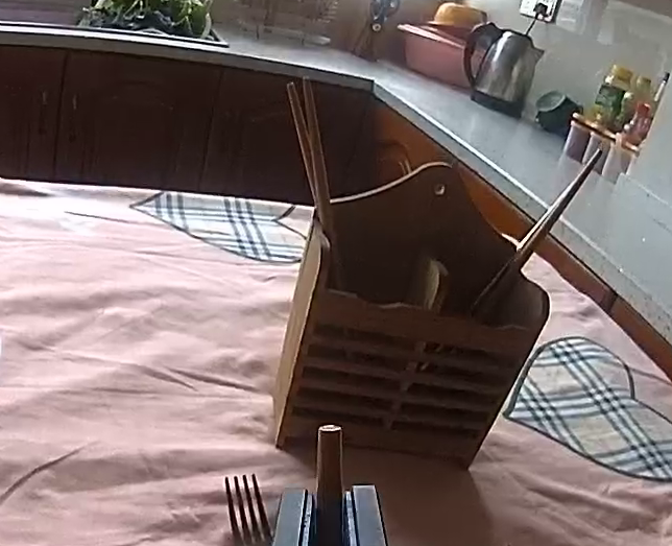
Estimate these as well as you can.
1. please estimate depth for the point at (583, 536)
Give it in m. No need to be exact. Leave out the unit.
0.39
2. How much distance separates the camera from the point at (91, 306)? Give it in m. No need to be exact. Leave out the unit.
0.48
3. What is the distance between the camera and the point at (271, 495)? Give it in m. No need to be exact. Leave out the unit.
0.36
4. dist the point at (225, 349) to the point at (421, 285)? Give it in m. No need to be exact. Leave out the unit.
0.17
5. Along the viewing direction, how far away is the point at (225, 349)? Give it in m. No need to be exact. Leave out the unit.
0.48
6. Estimate how far the point at (91, 306) lies from the point at (240, 116) in the physical scene. Give it in m. No need to be exact. Leave out the unit.
1.06
7. What's the depth of the point at (421, 285) in this frame? Give it in m. No need to be exact. Leave out the unit.
0.39
8. What's the distance from my viewpoint to the point at (437, 104)? Give it in m. No need to be exact. Leave out the unit.
1.45
